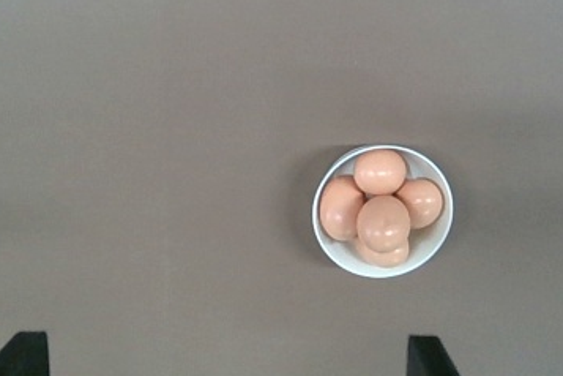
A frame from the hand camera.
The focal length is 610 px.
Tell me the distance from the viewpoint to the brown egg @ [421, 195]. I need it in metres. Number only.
0.51
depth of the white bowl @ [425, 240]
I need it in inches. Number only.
21
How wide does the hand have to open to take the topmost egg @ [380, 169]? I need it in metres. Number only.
0.04
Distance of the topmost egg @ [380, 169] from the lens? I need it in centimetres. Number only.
50
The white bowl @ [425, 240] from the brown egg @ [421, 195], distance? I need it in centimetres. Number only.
5
